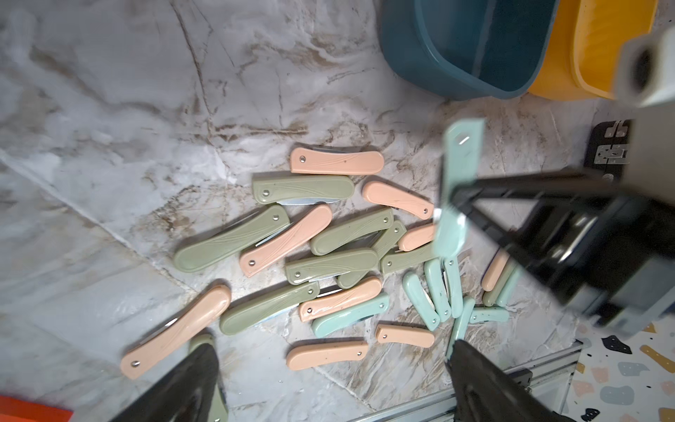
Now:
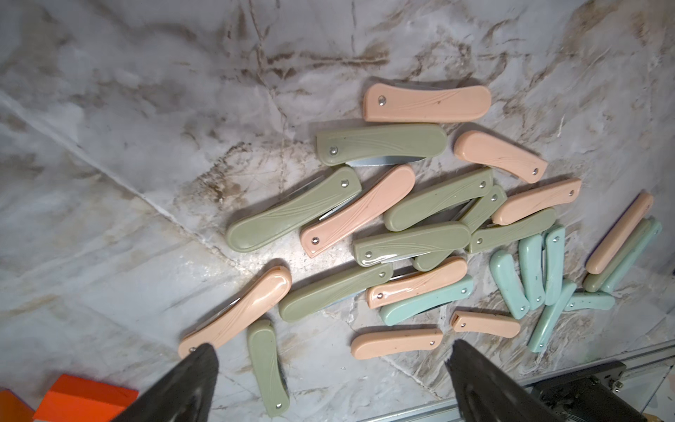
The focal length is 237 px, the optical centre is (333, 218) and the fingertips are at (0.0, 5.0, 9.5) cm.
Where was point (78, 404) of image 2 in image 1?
out of view
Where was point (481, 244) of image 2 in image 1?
[391, 266]
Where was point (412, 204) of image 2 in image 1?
[332, 233]
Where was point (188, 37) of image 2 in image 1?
[154, 111]
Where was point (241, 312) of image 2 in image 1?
[184, 326]
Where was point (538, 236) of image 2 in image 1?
[436, 259]
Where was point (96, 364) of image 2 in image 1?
[33, 383]
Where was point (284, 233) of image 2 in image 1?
[225, 256]
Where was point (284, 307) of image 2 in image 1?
[224, 320]
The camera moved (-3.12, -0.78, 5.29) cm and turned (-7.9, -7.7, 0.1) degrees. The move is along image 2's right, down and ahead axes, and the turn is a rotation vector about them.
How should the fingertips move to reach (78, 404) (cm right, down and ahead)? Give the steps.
Same point in image 1: out of view, so can't triangulate
Estimated depth ≈ 16.0 cm
Right of the camera ≈ -17.3 cm
Down from the camera ≈ 11.8 cm
From the fingertips = (right, down, depth) − fingertips = (-17.3, 11.8, 16.0) − (0.0, 5.0, 9.5) = (-17.3, 6.8, 6.5) cm
Is that point where the fingertips would close? no
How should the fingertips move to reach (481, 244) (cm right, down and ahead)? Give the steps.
Same point in image 1: (391, 266)
Lens distortion: small
Without the rotation = (391, 266) rotated by (7.9, 7.7, -0.1) degrees = (425, 234)
Shift in x = 425 − 481 = -56 px
Pixels from centre = 425 − 333 = 92 px
Depth = (focal length × move right − pixels from centre × move ahead) / shift = (237 × (-3.12) − 92 × 5.29) / (-56) = (-739.44 − 486.68) / (-56) = -1226.12 / (-56) = 21.9 cm
Right of the camera ≈ 13.7 cm
Down from the camera ≈ 2.2 cm
From the fingertips = (right, down, depth) − fingertips = (13.7, 2.2, 21.9) − (0.0, 5.0, 9.5) = (13.7, -2.8, 12.4) cm
Is that point where the fingertips would close? no
